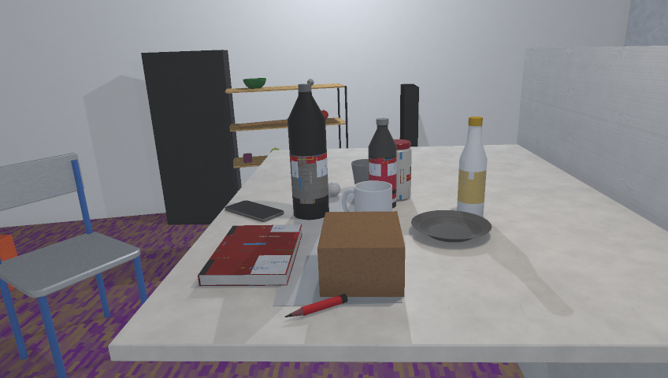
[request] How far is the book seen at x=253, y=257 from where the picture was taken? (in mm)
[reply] Approximately 818 mm
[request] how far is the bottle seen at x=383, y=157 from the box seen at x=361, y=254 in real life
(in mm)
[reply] Approximately 416 mm
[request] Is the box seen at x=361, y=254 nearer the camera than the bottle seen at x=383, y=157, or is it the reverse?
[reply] The box
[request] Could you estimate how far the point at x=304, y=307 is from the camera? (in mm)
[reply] Approximately 665 mm
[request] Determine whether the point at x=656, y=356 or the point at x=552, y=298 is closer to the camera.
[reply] The point at x=656, y=356
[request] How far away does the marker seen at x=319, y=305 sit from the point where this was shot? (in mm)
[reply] Approximately 673 mm
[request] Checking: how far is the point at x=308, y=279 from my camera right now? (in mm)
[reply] Approximately 776 mm
